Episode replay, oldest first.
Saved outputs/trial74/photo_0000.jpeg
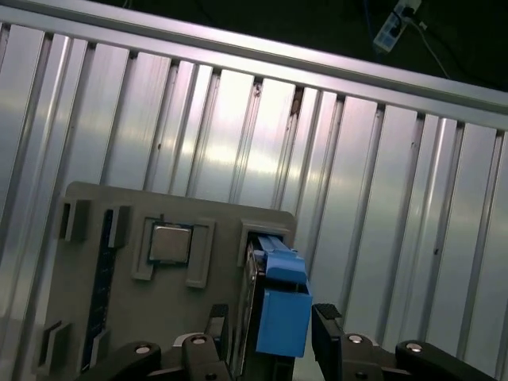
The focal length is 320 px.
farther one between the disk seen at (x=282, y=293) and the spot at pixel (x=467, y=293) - the spot at pixel (x=467, y=293)
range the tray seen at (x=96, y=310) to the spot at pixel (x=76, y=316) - 34 millimetres
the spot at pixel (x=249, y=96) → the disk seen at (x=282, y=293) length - 215 millimetres
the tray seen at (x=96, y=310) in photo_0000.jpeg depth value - 259 millimetres
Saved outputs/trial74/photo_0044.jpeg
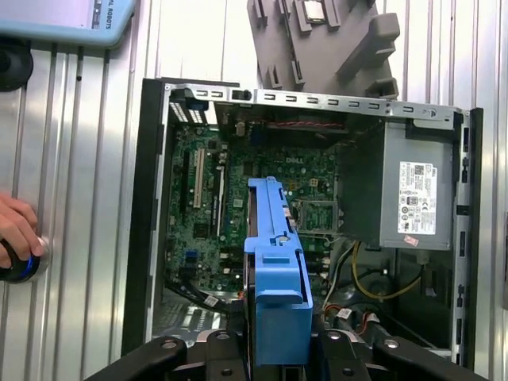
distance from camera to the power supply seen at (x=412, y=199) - 340 millimetres
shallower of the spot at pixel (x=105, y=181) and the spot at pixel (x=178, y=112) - the spot at pixel (x=178, y=112)
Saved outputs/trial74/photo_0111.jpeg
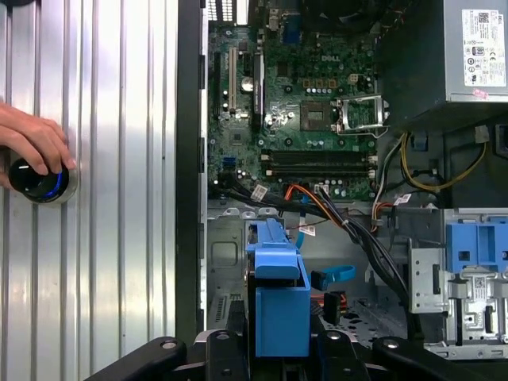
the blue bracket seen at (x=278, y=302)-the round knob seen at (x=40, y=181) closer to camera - the blue bracket
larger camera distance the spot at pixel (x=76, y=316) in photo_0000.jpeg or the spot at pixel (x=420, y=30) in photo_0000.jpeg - the spot at pixel (x=420, y=30) in photo_0000.jpeg
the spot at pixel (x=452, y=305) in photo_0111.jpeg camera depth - 295 millimetres
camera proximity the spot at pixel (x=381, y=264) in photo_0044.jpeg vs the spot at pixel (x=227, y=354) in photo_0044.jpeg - the spot at pixel (x=227, y=354) in photo_0044.jpeg
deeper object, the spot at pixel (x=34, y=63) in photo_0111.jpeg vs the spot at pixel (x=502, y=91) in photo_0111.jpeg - the spot at pixel (x=34, y=63) in photo_0111.jpeg
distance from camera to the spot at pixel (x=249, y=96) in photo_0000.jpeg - 298 millimetres
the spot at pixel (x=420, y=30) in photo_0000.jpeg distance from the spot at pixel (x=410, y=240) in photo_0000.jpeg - 1181 millimetres
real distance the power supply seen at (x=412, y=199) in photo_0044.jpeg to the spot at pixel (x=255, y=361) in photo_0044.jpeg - 284 millimetres
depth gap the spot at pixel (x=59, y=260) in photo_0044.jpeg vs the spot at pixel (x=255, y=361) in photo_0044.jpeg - 347 millimetres
